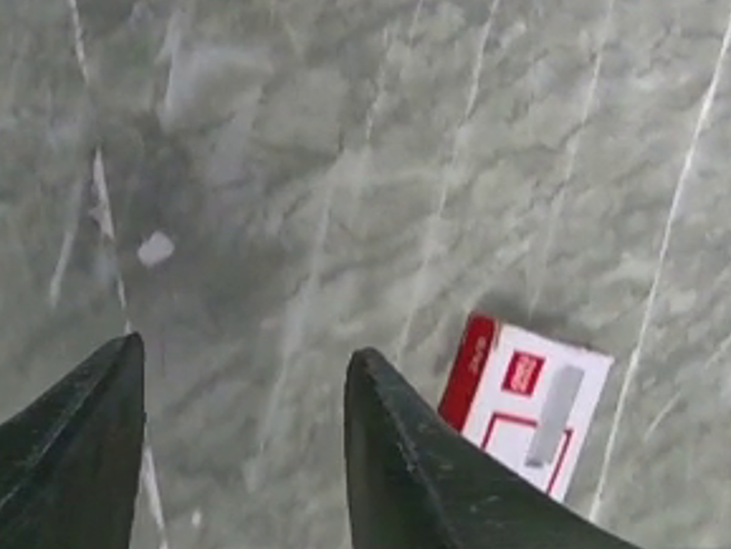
Q: What distance is the spot at pixel 249,13 from the camera at (mm)?
A: 191 mm.
Q: What distance is there between the spot at pixel 249,13 and the spot at pixel 251,127 (mm)?
A: 22 mm.
Q: Estimate the camera's range to the spot at pixel 61,231. In mm, please.
A: 182 mm.
